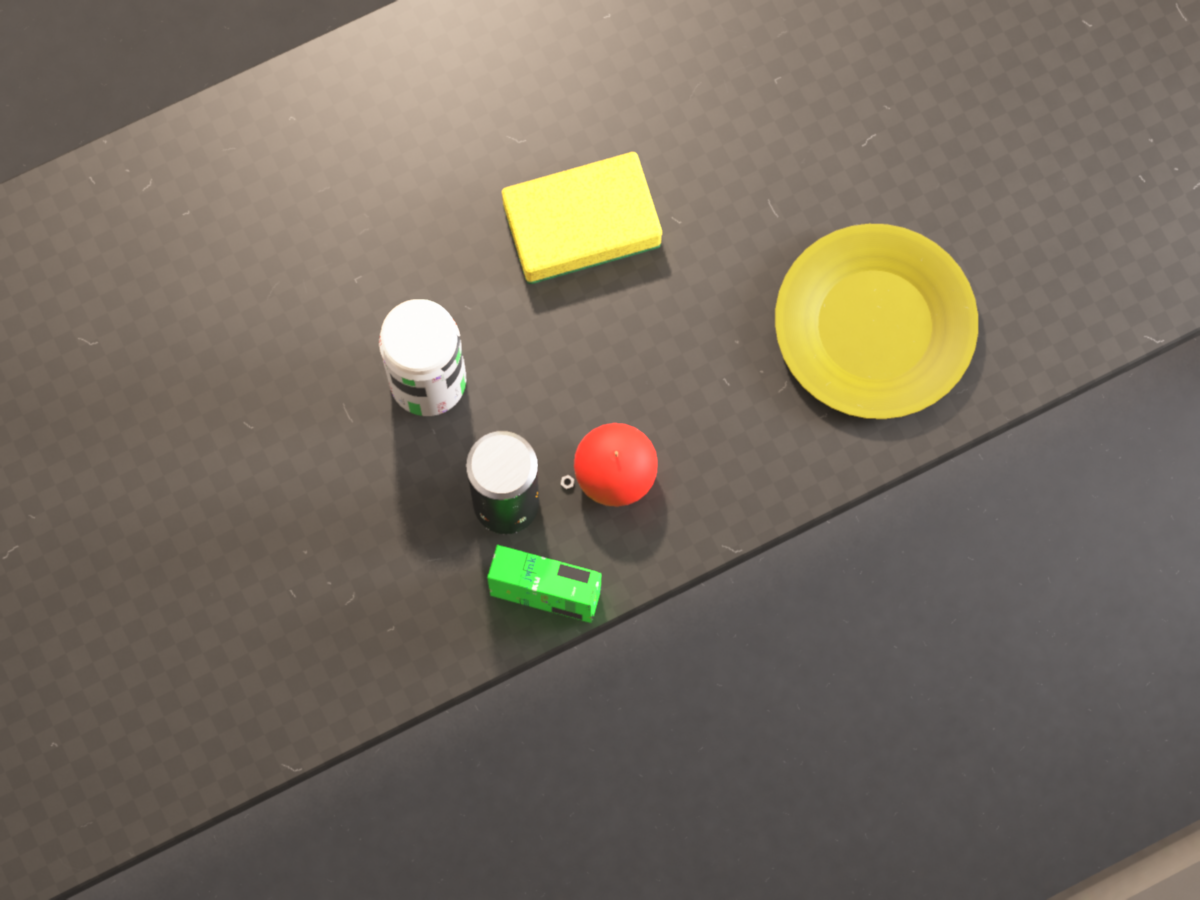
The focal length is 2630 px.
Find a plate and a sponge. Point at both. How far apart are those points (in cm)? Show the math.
Plate: at (876, 321), depth ≈ 214.6 cm
Sponge: at (581, 218), depth ≈ 213.2 cm
Gap in the image plane ≈ 25.4 cm
Depth gap = 214.6 − 213.2 = 1.4 cm
Total distance = √(gap in the image plane² + depth gap²) = √(25.4² + 1.4²) = 25.4 cm
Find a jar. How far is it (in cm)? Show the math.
Location: (423, 357)
Opposite edges: (384, 365), (461, 350)
Apparent size = √((461 − 384)² + (365 − 350)²) = 78 px
Real size ≈ 6.0 cm
Depth = focal length × real size / apparent size = 2630 × 6.0 / 78 = 202.3 cm
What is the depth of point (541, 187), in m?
2.138
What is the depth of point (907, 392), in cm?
212.4
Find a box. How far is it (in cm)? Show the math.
Location: (544, 584)
Opposite edges: (490, 569), (597, 598)
Apparent size = √((597 − 490)² + (598 − 569)²) = 111 px
Real size ≈ 8.5 cm
Depth = focal length × real size / apparent size = 2630 × 8.5 / 111 = 201.4 cm
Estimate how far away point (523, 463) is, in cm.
198.1
